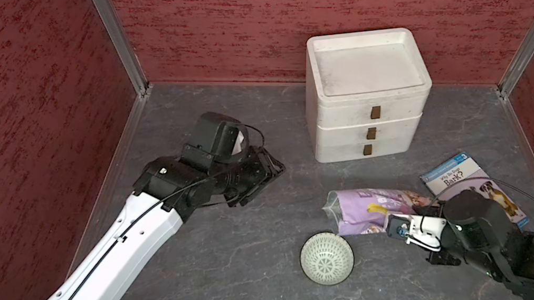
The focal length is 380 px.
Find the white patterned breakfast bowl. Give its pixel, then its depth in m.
(326, 258), 0.870 m
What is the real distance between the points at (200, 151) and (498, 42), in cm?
97.6
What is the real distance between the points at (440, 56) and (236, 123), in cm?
82.0
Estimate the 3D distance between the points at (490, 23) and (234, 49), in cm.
75.1
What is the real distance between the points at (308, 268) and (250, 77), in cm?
65.2
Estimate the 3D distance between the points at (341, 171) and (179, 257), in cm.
45.0
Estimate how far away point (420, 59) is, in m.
0.936
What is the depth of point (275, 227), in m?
0.929
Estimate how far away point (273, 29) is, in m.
1.103
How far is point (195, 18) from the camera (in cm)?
107.2
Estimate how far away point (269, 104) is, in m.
1.188
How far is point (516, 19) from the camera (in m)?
1.081
